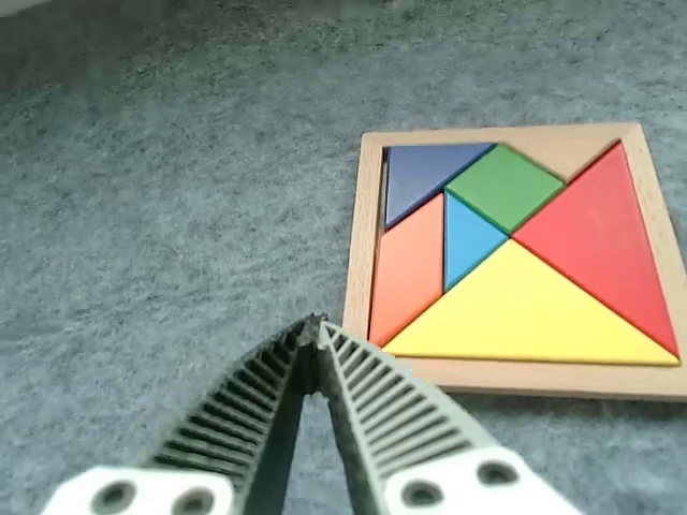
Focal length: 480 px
does the big yellow triangle @ (526, 317) sit closer to the lens than the point at (297, 308) does
Yes
does the point at (453, 127) sit closer to the lens than the small light blue triangle @ (467, 239) does
No
does the point at (590, 326) sit closer to the lens than the green square @ (505, 185) does
Yes
does the point at (570, 137) sit closer to the lens than the point at (323, 56) does
Yes
does the point at (512, 74) sit closer to the lens than the point at (363, 296) does
No
Give me the range from the camera to the big red triangle @ (595, 246). Reply in plain English.
Along the camera's viewing axis, the big red triangle @ (595, 246) is 179 mm out.
How far are the big red triangle @ (595, 246) and the small light blue triangle @ (467, 239) from each other? Reply in plain English.
The 3D distance between the big red triangle @ (595, 246) and the small light blue triangle @ (467, 239) comes to 45 mm.
If you stretched a string from the big yellow triangle @ (526, 317) straight to the green square @ (505, 185), how long would it be? Reply in plain English.
The estimated distance from the green square @ (505, 185) to the big yellow triangle @ (526, 317) is 59 mm.
